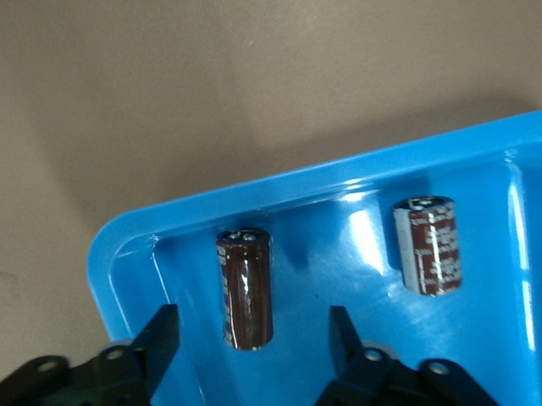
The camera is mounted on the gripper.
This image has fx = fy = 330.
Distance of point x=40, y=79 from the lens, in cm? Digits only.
17.9

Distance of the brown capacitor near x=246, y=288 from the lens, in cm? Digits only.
16.7

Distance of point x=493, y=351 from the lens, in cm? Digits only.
20.4

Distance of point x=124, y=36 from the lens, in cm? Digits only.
17.3

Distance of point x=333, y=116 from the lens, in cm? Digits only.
17.9

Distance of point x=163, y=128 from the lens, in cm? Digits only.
18.3

